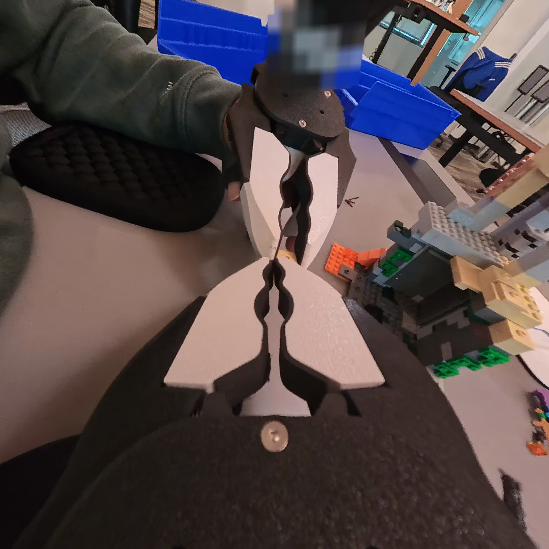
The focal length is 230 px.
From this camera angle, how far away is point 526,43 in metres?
3.235

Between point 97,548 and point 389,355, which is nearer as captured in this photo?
point 97,548

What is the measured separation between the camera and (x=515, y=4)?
3.309 m

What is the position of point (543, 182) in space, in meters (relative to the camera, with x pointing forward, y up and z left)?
(0.167, 0.067, -0.195)

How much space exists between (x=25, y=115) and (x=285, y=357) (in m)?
0.396

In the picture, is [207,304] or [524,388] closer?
[207,304]

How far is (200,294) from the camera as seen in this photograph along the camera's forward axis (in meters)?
0.198

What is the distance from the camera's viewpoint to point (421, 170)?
1.832 ft

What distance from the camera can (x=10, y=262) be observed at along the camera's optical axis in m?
0.153

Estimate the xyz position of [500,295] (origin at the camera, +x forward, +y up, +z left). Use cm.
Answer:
(15.6, -1.4, -15.3)

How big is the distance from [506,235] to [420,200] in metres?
0.297

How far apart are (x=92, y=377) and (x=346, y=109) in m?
0.705

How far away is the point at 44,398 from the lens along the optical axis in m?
0.131

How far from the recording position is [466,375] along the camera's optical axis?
0.234 m

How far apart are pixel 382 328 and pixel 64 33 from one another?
37.1cm

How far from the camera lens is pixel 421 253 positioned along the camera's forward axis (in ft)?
0.726

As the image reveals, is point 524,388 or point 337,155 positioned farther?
point 524,388

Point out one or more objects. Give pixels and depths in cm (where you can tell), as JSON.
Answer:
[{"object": "black cushion", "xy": [113, 178], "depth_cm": 21.7}, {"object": "held brick", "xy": [287, 255]}]
